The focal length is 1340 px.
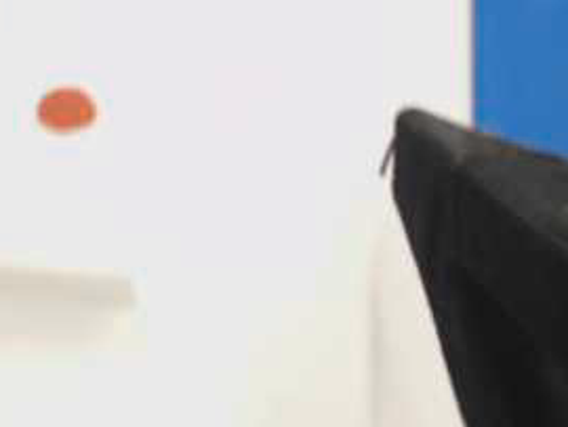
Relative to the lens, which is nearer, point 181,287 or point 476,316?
point 476,316

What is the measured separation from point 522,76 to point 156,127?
107 millimetres

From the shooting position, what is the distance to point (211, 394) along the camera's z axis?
1.123ft

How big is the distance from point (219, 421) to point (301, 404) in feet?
0.069

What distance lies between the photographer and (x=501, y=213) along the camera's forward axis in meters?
0.117

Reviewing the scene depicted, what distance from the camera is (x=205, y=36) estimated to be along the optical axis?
0.397m

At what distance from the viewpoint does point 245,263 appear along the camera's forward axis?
0.362m

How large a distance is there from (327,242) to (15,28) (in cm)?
10.7

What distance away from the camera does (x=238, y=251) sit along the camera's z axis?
0.364 meters

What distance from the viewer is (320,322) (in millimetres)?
354

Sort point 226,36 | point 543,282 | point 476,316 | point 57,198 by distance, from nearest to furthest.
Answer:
1. point 543,282
2. point 476,316
3. point 57,198
4. point 226,36

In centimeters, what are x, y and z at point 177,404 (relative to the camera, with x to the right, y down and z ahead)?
(-2.7, 4.8, 34.0)

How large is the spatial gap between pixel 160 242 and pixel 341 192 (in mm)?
52

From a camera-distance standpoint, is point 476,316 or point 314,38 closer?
point 476,316

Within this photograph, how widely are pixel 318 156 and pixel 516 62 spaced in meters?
0.066

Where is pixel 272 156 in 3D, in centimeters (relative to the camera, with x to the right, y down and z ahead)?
(-0.3, -1.6, 38.0)

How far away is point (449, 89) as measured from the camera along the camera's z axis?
39.1 cm

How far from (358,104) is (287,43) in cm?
2.9

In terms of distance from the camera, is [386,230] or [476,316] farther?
[386,230]

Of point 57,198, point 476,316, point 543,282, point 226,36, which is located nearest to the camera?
point 543,282

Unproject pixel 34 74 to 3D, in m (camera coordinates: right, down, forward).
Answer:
(-0.069, -0.038, 0.368)

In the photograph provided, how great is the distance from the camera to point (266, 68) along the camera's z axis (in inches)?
15.52

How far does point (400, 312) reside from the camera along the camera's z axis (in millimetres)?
358
